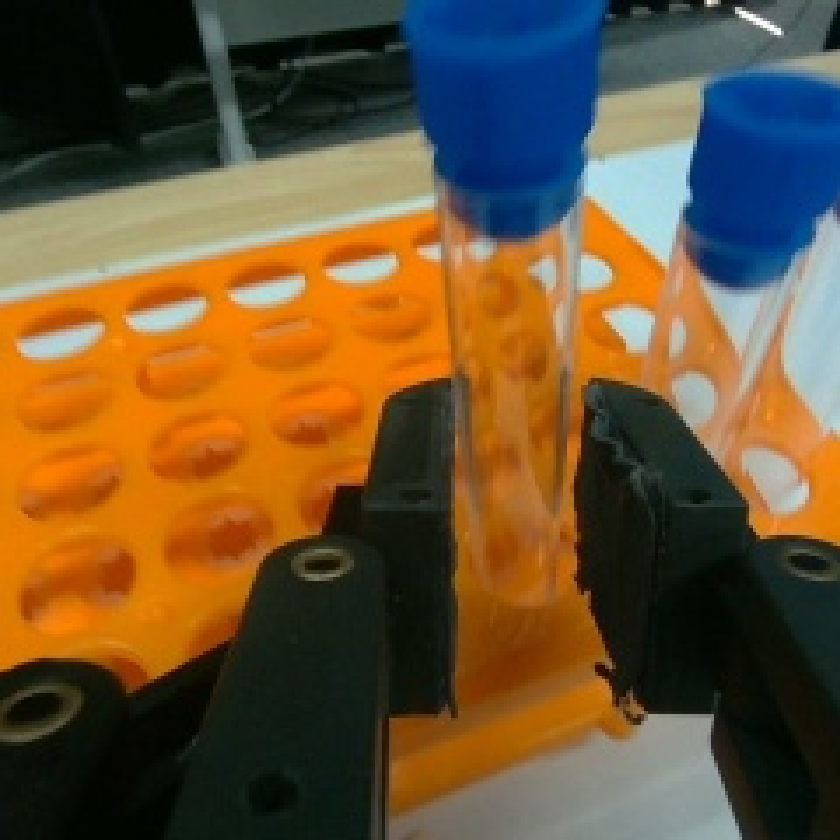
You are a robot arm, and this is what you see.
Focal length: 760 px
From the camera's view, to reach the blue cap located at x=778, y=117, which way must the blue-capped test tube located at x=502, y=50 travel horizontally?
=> Right
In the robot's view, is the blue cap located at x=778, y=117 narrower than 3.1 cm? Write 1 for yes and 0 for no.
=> 1
